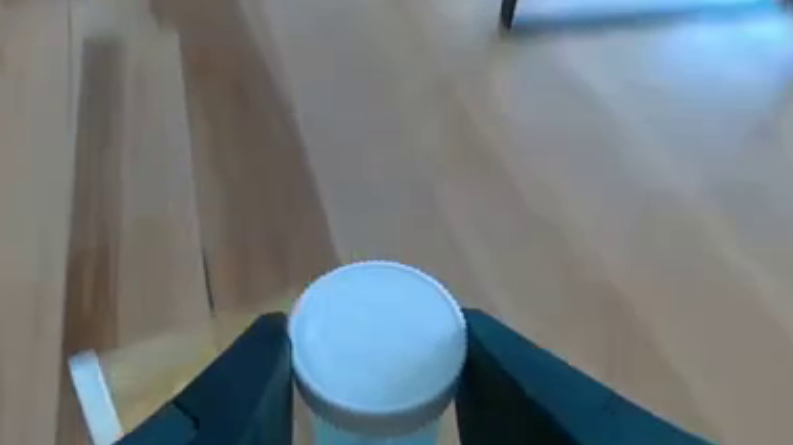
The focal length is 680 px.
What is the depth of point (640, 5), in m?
0.349
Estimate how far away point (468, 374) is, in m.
0.092
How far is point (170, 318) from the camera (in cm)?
20.4
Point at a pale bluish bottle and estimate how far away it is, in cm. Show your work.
Position in the image: (376, 318)
Edge pixels: (307, 401), (449, 401)
Size in the image = 449 - 307 = 142 px
Physical size ≈ 1.9 cm
Distance from the camera = focal length × physical size / size in the image = 680 × 1.9 / 142 = 9.1 cm
